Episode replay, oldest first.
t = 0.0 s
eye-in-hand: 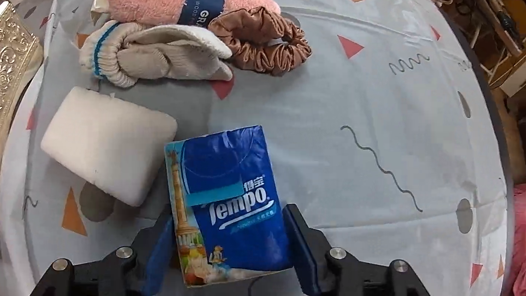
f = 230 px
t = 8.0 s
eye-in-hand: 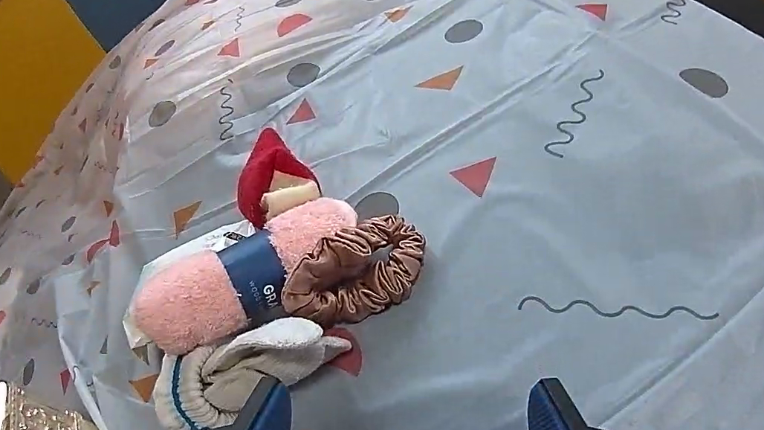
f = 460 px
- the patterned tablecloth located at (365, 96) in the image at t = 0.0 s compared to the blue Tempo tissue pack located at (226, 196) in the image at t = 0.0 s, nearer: The blue Tempo tissue pack
